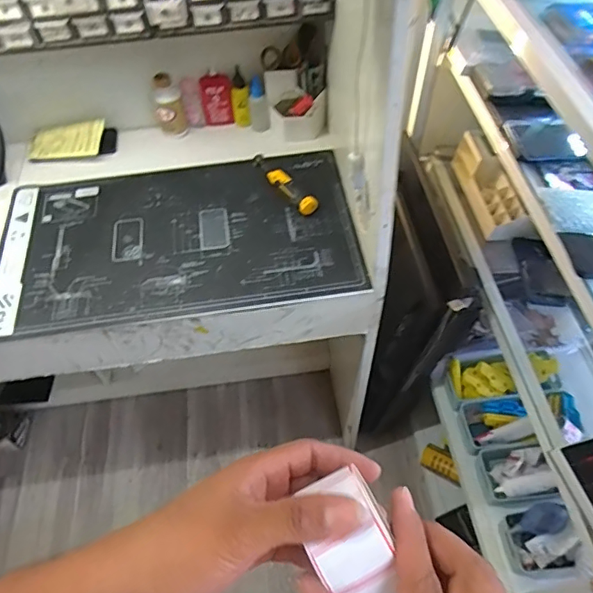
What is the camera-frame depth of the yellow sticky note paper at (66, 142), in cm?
96.5
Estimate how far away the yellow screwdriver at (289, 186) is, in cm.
89.4
